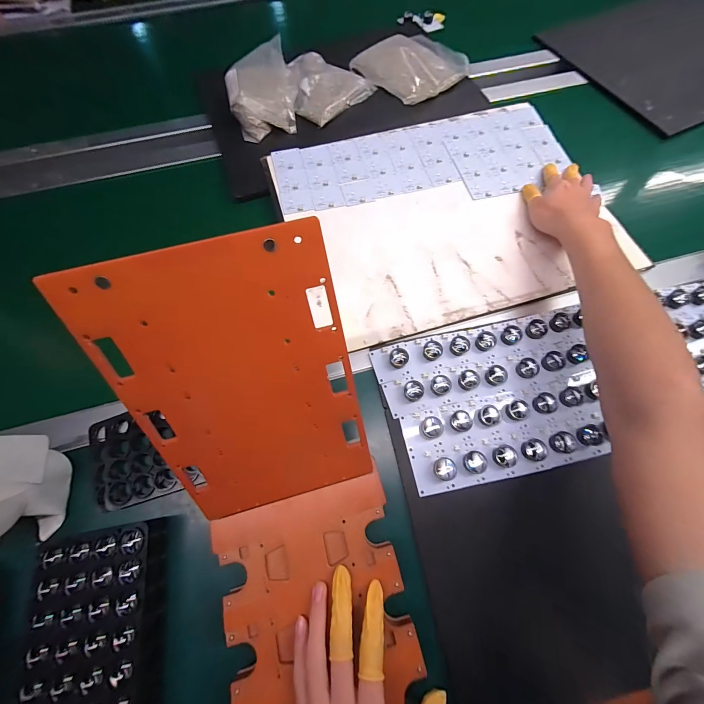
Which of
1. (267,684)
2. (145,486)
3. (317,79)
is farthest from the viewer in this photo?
(317,79)

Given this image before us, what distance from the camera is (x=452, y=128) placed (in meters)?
0.519

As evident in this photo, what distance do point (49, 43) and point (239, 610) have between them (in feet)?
4.229

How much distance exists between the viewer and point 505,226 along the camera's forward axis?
1.470ft

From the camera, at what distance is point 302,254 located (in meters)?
0.188

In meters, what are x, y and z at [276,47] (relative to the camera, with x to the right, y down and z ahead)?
(-0.134, -0.542, 0.542)

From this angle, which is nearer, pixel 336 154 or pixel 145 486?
pixel 145 486

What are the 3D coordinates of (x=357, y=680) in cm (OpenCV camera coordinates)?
(0.4, 25.0, 23.1)

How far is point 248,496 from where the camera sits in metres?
0.279

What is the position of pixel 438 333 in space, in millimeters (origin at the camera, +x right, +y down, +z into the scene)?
(111, -23, 392)

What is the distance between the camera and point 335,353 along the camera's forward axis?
22.7 centimetres

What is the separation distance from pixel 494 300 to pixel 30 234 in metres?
0.783

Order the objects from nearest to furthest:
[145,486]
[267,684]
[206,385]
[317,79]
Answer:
[206,385]
[267,684]
[145,486]
[317,79]

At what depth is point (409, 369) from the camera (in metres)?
0.374

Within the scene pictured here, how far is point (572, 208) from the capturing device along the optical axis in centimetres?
38.1

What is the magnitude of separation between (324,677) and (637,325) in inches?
14.89

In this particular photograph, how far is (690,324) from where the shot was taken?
0.379m

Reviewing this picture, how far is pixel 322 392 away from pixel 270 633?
0.218 meters

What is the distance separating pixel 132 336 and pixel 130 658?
279mm

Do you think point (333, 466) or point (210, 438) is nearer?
point (210, 438)

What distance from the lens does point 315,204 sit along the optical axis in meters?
0.466
